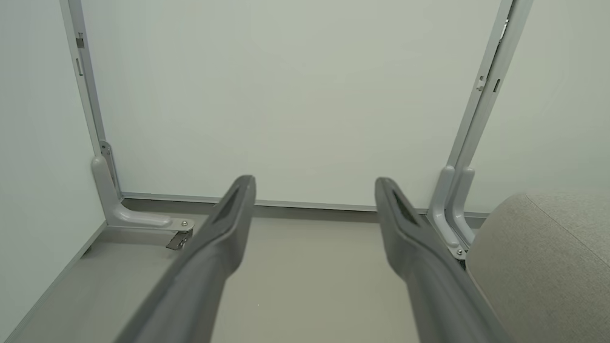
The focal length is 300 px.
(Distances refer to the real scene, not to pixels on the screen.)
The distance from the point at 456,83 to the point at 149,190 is 0.896 m.
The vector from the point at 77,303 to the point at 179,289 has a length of 0.780 m.
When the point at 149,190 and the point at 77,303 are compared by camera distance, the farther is the point at 149,190.
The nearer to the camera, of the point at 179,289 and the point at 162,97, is the point at 179,289.
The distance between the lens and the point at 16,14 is 0.429 m.
